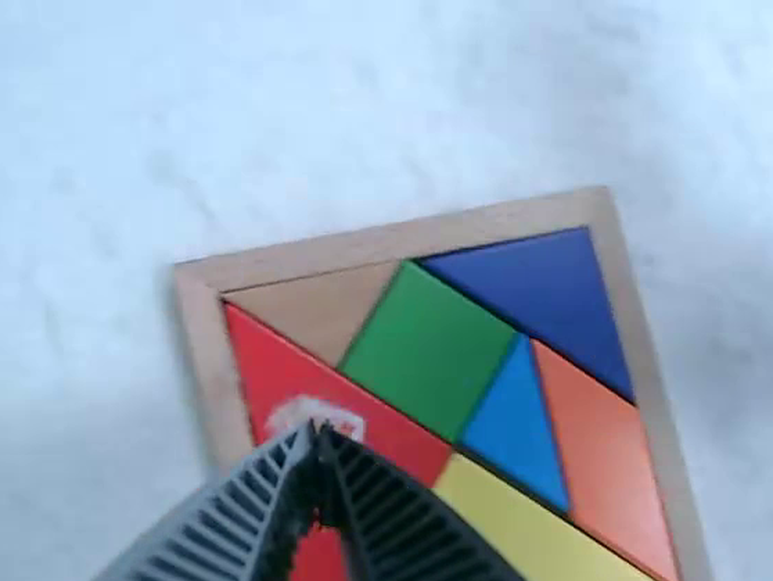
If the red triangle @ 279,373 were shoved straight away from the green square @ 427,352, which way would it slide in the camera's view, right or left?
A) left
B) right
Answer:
A
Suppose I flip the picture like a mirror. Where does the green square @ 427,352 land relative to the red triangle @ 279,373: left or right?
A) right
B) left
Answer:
B
